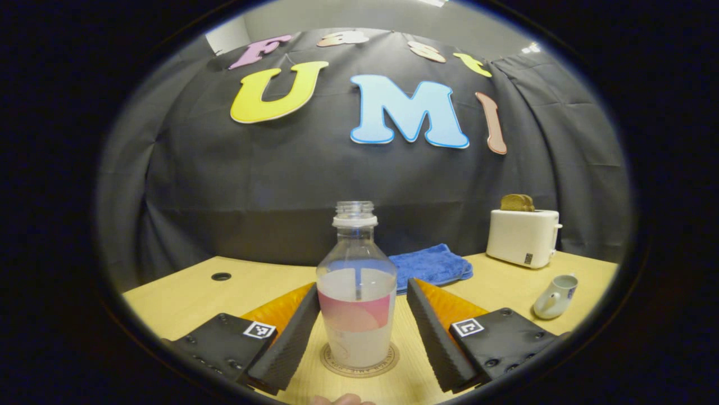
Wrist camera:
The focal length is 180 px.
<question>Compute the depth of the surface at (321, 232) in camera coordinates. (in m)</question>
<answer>0.485 m</answer>
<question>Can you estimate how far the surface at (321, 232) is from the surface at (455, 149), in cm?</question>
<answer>50.3 cm</answer>
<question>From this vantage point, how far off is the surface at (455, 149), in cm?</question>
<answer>49.2 cm</answer>
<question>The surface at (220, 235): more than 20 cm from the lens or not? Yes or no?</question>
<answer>Yes</answer>
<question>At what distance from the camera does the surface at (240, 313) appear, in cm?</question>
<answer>22.3 cm</answer>
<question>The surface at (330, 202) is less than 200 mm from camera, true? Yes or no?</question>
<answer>No</answer>
